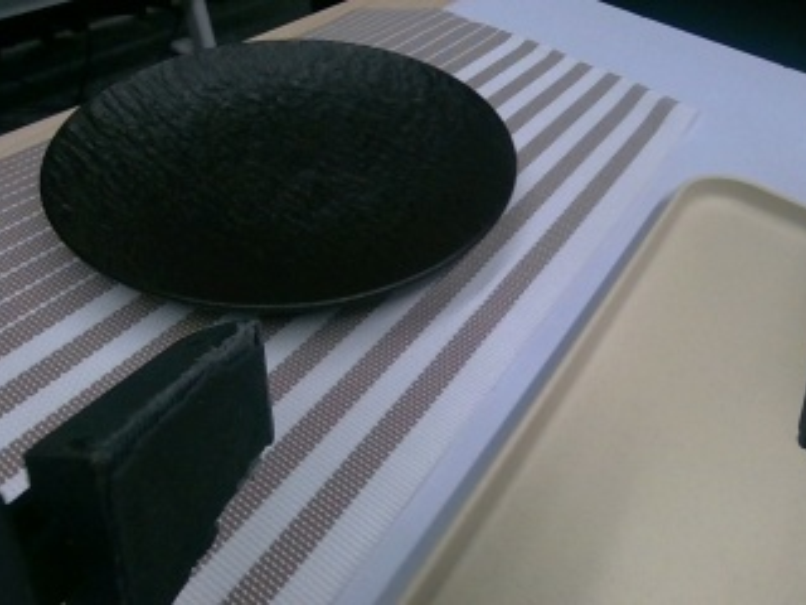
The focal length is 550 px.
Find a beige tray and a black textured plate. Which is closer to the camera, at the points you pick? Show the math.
Beige tray: at (653, 497), depth ≈ 18.6 cm
Black textured plate: at (283, 172), depth ≈ 26.6 cm
Depths: 18.6 < 26.6
Answer: beige tray
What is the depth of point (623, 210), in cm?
29.2
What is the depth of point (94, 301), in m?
0.21
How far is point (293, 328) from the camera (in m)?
0.22
